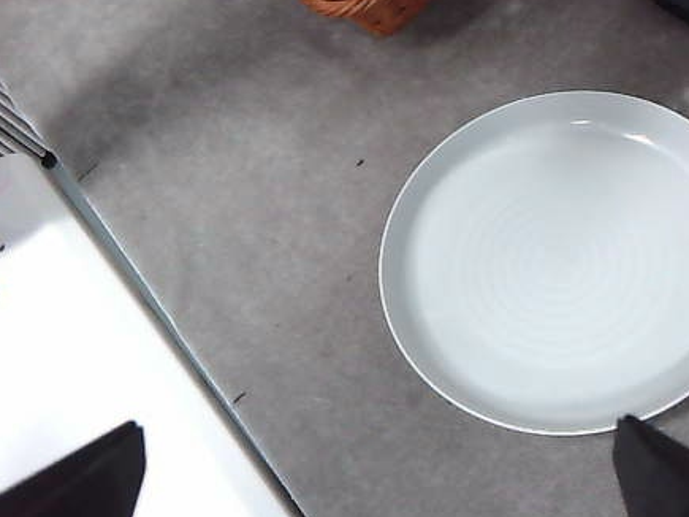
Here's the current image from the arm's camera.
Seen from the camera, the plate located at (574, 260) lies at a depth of 36.2 cm.
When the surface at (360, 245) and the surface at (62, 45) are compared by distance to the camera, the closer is the surface at (360, 245).
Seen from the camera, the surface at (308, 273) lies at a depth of 42.6 cm.
